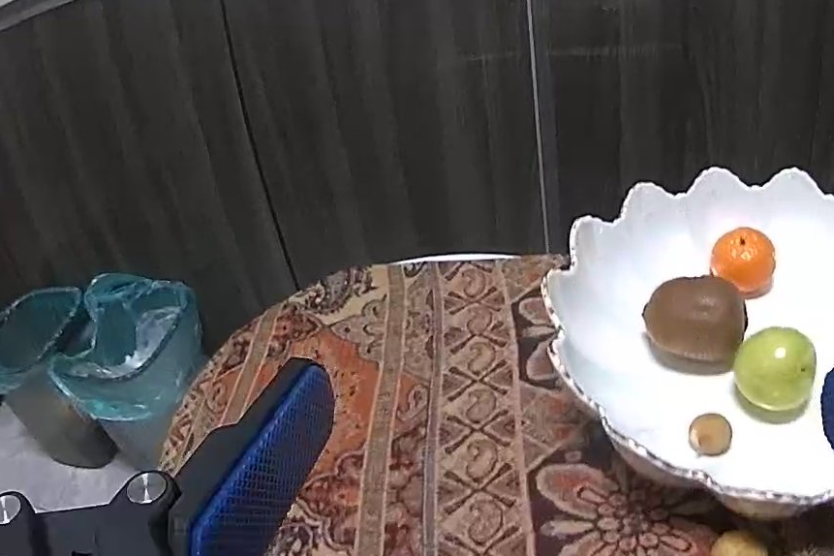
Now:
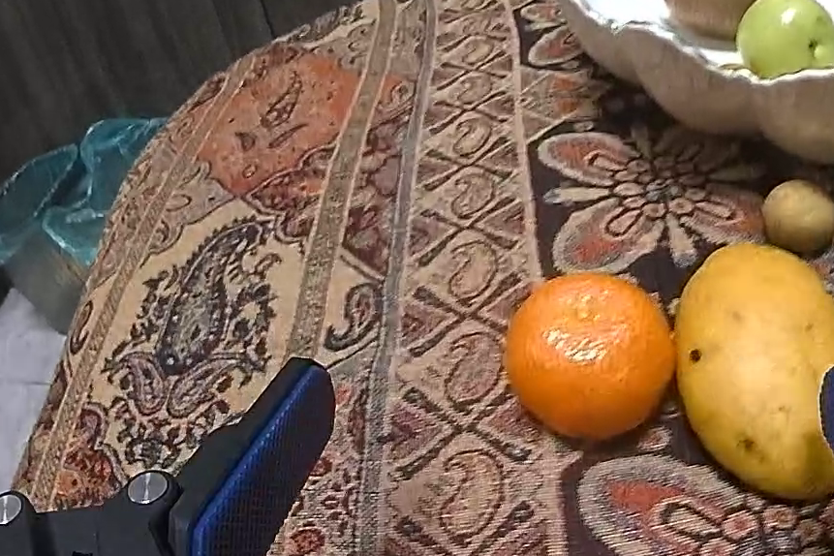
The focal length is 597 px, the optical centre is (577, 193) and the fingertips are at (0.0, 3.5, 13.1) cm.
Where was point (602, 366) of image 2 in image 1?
out of view
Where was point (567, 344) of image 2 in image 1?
out of view
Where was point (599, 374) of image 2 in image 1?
out of view
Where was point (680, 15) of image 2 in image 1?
[659, 344]
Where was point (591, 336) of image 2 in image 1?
out of view
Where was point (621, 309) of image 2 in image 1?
out of view
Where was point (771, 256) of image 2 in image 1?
out of view
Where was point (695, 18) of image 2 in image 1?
[673, 349]
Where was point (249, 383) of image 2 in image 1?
out of view
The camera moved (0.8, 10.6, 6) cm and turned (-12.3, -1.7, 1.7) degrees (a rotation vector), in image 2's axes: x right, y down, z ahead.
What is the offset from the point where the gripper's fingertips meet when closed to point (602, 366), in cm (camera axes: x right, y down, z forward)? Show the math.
In image 1: out of view, so can't triangulate
Depth by eye ~ 14.1 cm
Right of the camera = (x - centre x) * depth / focal length = (602 - 577) * 14.1 / 597 = 0.6 cm
Down from the camera = (y - centre y) * depth / focal length = (366 - 193) * 14.1 / 597 = 4.1 cm
From the fingertips = (right, down, depth) - fingertips = (0.6, 4.1, 14.1) - (0.0, 3.5, 13.1) = (0.6, 0.6, 1.0) cm
Between the fingers? maybe
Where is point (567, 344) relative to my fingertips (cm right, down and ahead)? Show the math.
In image 1: out of view, so can't triangulate
Depth by eye ~ 14.4 cm
Right of the camera = (x - centre x) * depth / focal length = (567 - 577) * 14.4 / 597 = -0.2 cm
Down from the camera = (y - centre y) * depth / focal length = (344 - 193) * 14.4 / 597 = 3.6 cm
From the fingertips = (right, down, depth) - fingertips = (-0.2, 3.6, 14.4) - (0.0, 3.5, 13.1) = (-0.2, 0.1, 1.3) cm
Between the fingers? maybe
